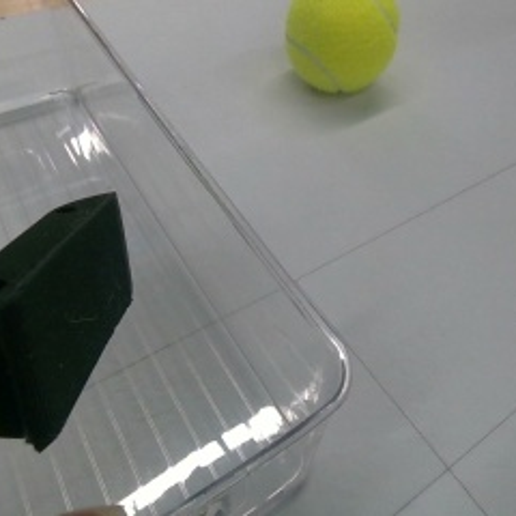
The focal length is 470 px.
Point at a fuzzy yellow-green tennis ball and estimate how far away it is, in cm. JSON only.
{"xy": [340, 31], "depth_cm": 24.4}
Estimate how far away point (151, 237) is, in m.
0.20
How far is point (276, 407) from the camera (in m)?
0.16
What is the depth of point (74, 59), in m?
0.30
